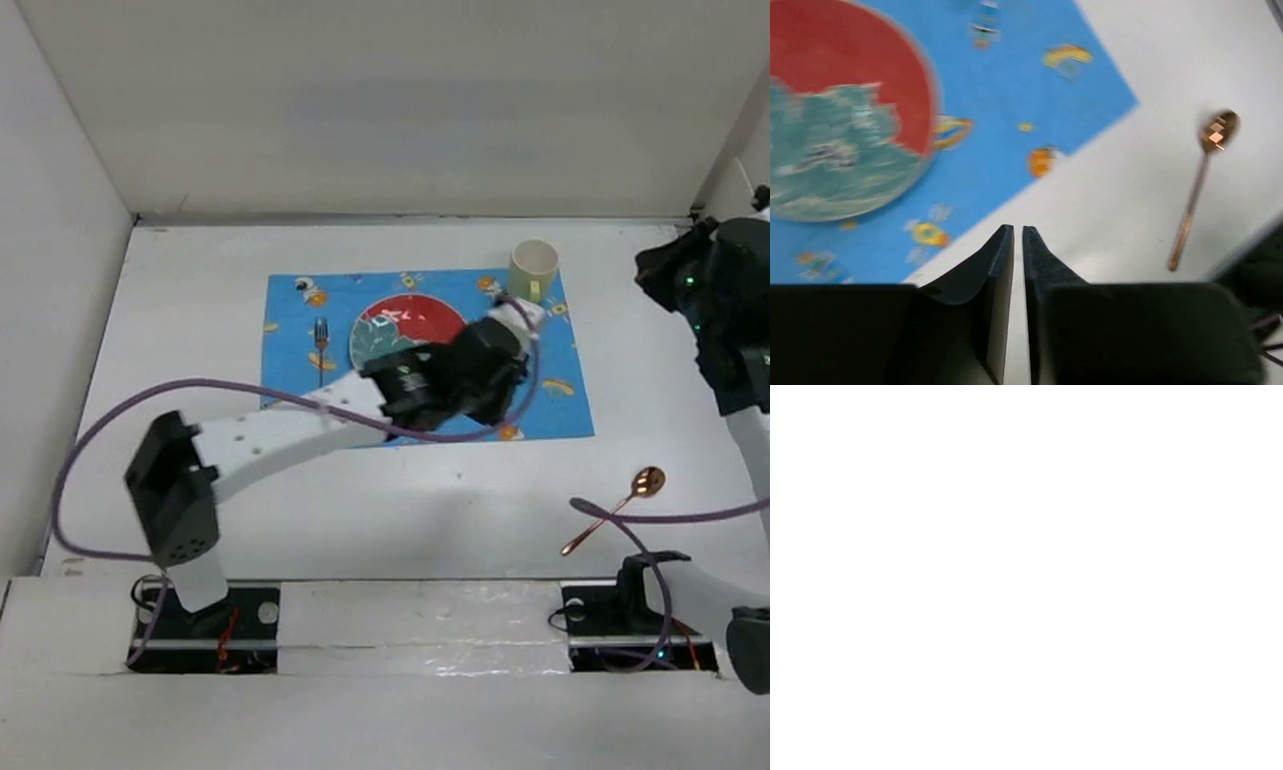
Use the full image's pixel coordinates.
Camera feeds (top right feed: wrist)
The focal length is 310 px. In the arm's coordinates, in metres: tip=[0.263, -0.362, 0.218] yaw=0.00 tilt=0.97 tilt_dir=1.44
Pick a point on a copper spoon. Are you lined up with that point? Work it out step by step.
Copper spoon: at (1195, 193)
Going straight down, the gripper lands at: (989, 223)
Gap right in the image ≈ 0.257 m
Gap up in the image ≈ 0.034 m
Image right, in the arm's axes = (cos(yaw), sin(yaw)) = (cos(0.00), sin(0.00)) = (1.000, 0.000)
Image up, in the arm's axes = (-sin(yaw), cos(yaw)) = (0.000, 1.000)
Move = gap right × image right + gap up × image up = 0.257 × (1.000, 0.000) + 0.034 × (0.000, 1.000) = (0.257, 0.034) m
Goal = tip + move = (0.263, -0.362) + (0.257, 0.034) = (0.520, -0.328) m
Distance to move = √(0.257² + 0.034²) = 0.259 m
Lined up (within 0.02 m)? 0.259 ≥ 0.02, so no
